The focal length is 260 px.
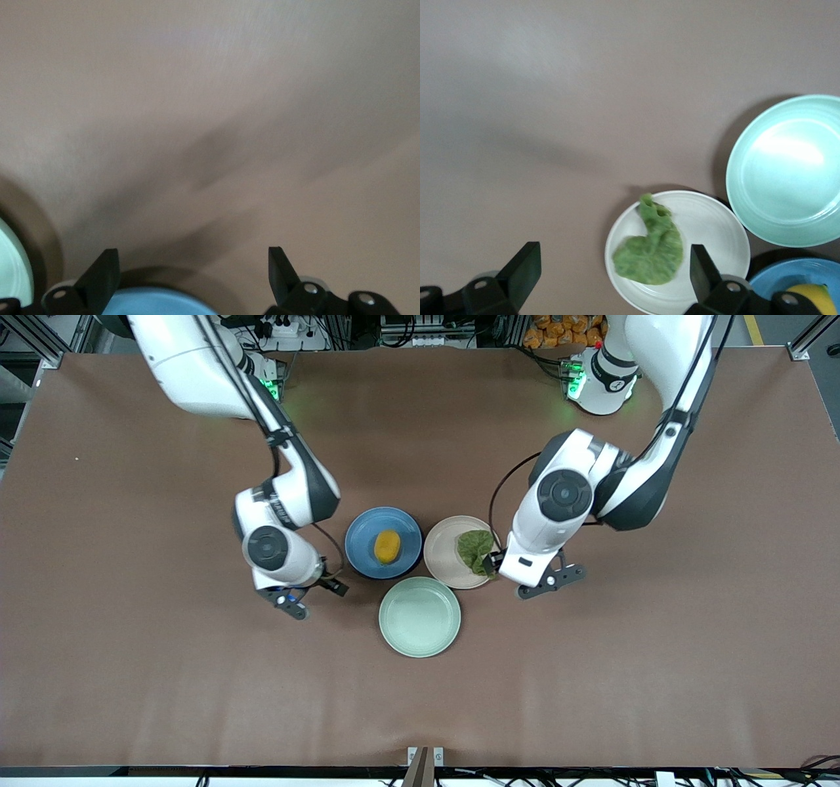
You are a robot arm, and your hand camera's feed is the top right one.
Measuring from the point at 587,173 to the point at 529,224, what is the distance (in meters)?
0.12

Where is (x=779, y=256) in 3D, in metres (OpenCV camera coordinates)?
(0.215, 0.140, 0.367)

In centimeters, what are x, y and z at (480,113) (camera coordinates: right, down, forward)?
(-21.0, -6.5, 34.9)

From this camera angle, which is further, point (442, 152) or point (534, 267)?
point (442, 152)

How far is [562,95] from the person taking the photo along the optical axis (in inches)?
13.34

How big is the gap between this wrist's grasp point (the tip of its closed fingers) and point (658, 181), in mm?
200

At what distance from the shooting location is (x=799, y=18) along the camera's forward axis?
0.31m

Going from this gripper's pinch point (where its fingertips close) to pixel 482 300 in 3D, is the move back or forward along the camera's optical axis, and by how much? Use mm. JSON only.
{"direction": "back", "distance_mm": 68}

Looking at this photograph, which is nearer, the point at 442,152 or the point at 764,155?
the point at 764,155

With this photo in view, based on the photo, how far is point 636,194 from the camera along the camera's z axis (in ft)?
1.19

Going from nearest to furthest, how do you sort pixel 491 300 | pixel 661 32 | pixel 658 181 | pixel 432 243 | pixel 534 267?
pixel 491 300 < pixel 534 267 < pixel 661 32 < pixel 658 181 < pixel 432 243

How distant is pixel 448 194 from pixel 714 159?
390 mm

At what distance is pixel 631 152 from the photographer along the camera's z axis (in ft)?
1.15

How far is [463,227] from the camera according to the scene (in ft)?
1.26

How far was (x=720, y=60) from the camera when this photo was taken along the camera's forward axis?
320mm

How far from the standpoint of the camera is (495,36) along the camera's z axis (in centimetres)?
32.8

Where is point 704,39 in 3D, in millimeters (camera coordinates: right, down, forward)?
(91, -151, 316)

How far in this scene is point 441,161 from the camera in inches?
14.41

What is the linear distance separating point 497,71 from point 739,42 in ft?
1.04

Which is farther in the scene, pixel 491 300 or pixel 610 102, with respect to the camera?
pixel 610 102

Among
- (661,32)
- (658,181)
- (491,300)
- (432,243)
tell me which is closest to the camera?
(491,300)

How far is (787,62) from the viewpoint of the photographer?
316 mm

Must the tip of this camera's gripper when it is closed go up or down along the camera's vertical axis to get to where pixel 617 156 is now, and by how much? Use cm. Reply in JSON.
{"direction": "up", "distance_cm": 6.8}

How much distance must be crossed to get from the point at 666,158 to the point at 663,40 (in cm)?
15.2

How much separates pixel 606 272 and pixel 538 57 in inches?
12.73

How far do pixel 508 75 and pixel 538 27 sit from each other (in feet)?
0.24

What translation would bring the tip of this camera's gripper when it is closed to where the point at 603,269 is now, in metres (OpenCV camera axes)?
(-0.033, 0.106, 0.224)
